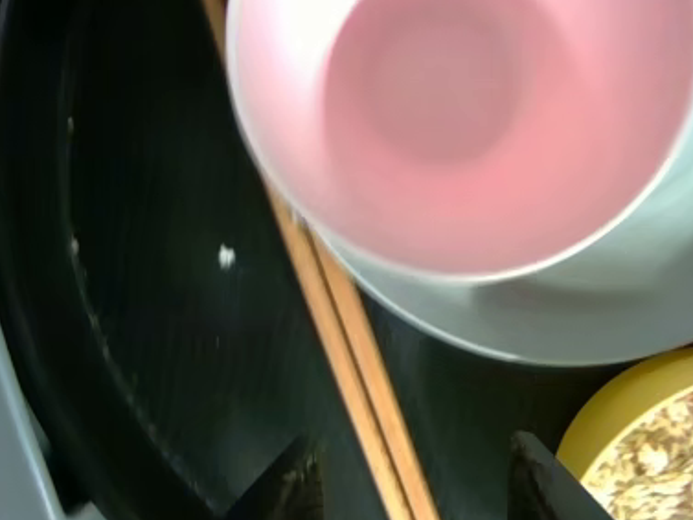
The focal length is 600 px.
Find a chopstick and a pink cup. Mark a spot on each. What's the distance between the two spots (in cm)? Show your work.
Chopstick: pixel (331, 293), depth ≈ 19.0 cm
Pink cup: pixel (465, 57), depth ≈ 17.4 cm
Gap in the image plane ≈ 8.1 cm
Depth gap = 19.0 - 17.4 = 1.6 cm
Distance = √(gap in the image plane² + depth gap²) = √(8.1² + 1.6²) = 8.3 cm
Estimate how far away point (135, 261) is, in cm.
18.7
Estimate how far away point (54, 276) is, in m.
0.181
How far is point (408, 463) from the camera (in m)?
0.199
